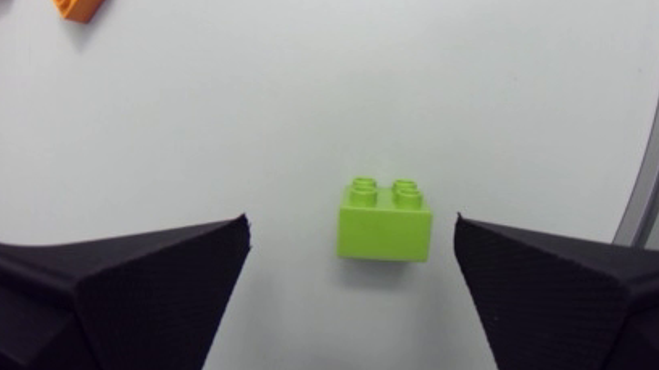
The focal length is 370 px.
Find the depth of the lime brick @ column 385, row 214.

~0.119 m

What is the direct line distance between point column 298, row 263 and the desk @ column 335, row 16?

~0.108 m

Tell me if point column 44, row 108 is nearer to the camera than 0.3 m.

yes

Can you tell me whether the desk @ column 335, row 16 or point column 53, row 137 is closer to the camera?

the desk @ column 335, row 16

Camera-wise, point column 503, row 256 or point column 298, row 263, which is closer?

point column 503, row 256

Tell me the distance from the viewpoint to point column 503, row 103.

~0.137 m

